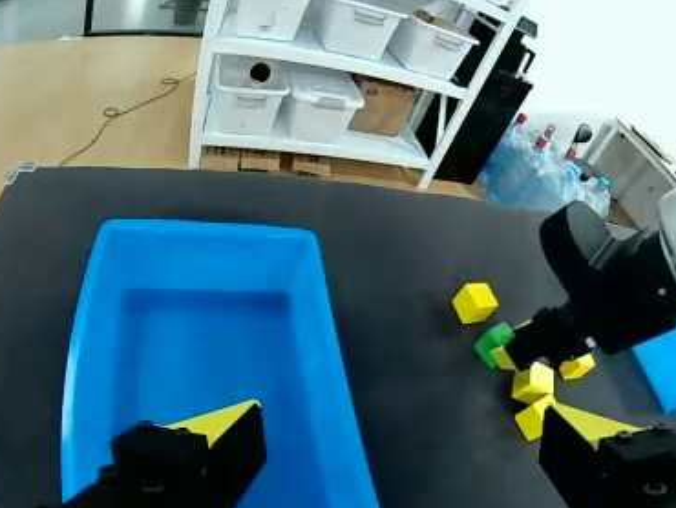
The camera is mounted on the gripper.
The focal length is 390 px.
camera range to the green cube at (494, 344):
34 cm.
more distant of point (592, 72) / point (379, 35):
Point (592, 72).
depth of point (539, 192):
172 cm.
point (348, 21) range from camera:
125 cm.
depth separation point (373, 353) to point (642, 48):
134 cm.
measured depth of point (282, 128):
160 cm.
